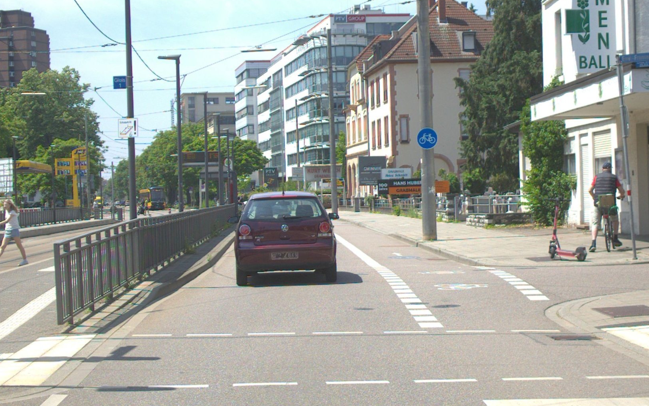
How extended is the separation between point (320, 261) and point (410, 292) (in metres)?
1.62

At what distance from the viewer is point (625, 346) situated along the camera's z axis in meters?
13.3

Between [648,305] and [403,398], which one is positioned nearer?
[403,398]

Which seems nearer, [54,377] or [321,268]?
[54,377]

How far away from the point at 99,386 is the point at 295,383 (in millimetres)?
1555

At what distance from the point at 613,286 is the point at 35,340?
29.6 ft

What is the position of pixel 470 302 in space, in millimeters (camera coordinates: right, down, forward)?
(1941, 1302, 18072)

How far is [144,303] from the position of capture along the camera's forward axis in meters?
18.2

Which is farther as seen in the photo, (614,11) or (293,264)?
(614,11)

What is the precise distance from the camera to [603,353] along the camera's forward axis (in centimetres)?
1281

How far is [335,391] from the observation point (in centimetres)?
1044

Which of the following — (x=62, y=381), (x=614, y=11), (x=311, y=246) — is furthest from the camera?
(x=614, y=11)

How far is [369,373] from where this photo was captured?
1145 centimetres

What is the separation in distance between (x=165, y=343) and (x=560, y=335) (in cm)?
415

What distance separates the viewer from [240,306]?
1809 centimetres

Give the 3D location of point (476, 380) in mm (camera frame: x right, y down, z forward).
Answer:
(1235, 1425, 11038)

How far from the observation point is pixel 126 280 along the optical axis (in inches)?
723

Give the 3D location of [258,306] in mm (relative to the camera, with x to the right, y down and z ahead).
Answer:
(-868, 1358, 18009)

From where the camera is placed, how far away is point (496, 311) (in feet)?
55.8

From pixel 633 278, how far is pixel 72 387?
12205 mm

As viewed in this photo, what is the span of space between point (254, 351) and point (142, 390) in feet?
8.57

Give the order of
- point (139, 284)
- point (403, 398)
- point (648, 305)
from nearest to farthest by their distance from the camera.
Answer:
point (403, 398)
point (648, 305)
point (139, 284)

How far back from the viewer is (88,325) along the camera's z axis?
15.2 metres
